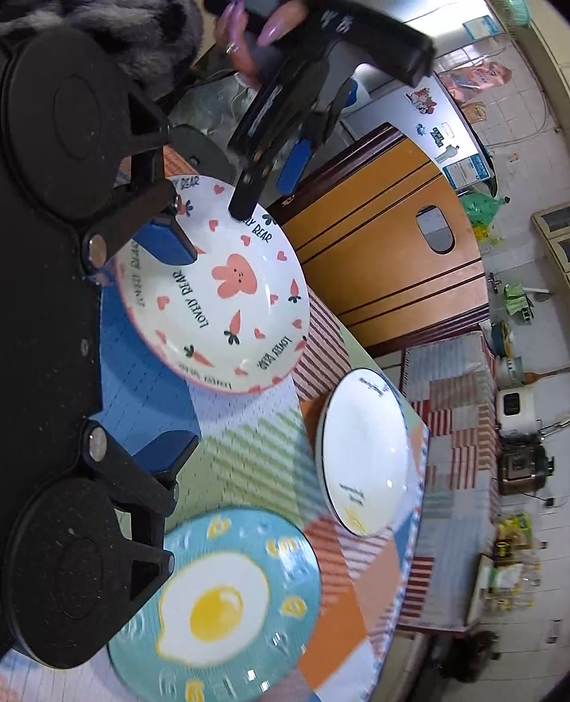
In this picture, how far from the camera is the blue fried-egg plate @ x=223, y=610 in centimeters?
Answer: Close to 19.9 cm.
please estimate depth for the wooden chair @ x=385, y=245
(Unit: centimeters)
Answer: Close to 53.2 cm.
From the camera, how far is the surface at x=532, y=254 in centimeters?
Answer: Looks like 172.1 cm.
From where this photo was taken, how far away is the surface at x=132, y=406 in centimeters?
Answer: Approximately 21.4 cm.
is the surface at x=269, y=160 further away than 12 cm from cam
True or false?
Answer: True
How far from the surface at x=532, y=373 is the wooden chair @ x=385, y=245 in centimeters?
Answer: Around 154.8 cm.
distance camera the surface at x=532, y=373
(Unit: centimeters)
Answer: Looks like 136.3 cm.
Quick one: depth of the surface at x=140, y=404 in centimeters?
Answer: The surface at x=140, y=404 sits about 21.8 cm away.
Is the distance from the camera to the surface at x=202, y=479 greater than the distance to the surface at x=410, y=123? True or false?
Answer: False
